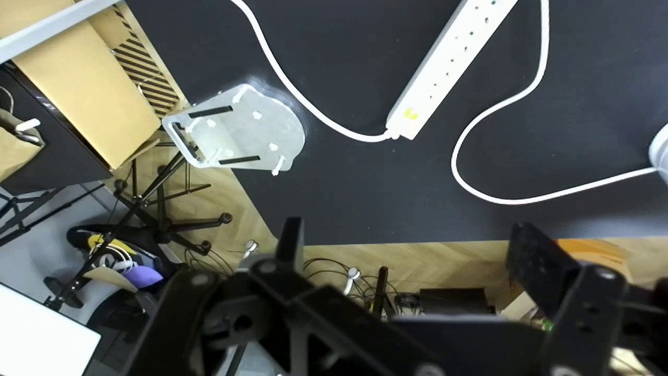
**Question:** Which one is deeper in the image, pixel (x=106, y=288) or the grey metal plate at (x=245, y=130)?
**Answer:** Pixel (x=106, y=288).

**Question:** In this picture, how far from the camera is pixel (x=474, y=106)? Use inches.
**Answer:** 23.0 inches.

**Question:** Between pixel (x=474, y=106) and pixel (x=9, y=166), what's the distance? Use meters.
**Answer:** 1.473 meters.

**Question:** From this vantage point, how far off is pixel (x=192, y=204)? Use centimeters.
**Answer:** 218.3 centimeters.

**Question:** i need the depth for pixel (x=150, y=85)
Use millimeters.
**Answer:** 1477 millimeters.

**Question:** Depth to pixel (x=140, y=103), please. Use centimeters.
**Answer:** 142.2 centimeters.

